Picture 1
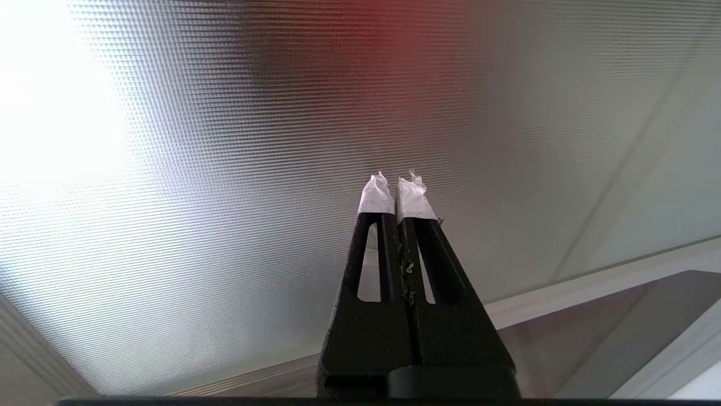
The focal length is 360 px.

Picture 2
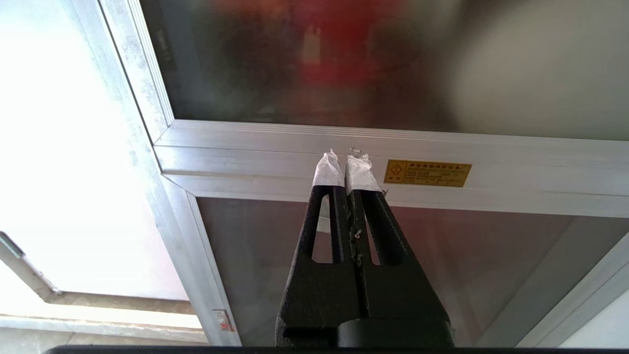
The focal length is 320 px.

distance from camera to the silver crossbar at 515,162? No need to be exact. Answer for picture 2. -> around 335 mm
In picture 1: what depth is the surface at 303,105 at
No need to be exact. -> around 241 mm
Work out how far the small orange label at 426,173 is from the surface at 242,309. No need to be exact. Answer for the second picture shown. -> around 415 mm
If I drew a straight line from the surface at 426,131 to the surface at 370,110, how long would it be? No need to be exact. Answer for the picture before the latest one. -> around 48 mm
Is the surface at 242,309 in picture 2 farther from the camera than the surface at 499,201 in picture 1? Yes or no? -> yes
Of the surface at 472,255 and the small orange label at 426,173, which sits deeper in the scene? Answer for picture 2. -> the surface at 472,255
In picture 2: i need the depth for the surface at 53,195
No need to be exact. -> around 734 mm
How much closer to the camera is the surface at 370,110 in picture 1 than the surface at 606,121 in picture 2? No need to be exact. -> 61 mm
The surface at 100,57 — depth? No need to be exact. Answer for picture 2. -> around 286 mm
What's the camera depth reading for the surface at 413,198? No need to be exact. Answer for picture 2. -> around 369 mm
